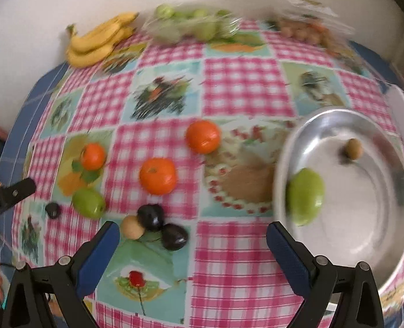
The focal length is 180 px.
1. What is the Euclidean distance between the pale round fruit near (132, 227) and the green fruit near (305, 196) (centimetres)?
16.3 cm
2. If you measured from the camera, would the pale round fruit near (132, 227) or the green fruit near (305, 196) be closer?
The green fruit
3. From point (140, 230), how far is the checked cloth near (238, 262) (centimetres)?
10.1 cm
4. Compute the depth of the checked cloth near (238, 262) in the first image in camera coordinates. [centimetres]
14.9 cm
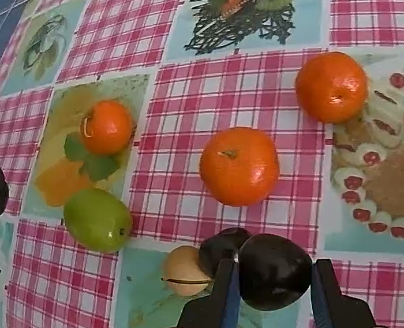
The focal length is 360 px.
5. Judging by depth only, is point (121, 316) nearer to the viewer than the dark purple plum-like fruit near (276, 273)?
Nope
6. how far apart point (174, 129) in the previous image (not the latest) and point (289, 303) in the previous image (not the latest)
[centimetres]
24.0 cm
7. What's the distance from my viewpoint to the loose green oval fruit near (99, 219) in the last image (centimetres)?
19.4 cm
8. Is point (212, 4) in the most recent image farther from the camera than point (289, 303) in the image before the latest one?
Yep
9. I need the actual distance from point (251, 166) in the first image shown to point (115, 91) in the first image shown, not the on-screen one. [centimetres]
25.0 cm
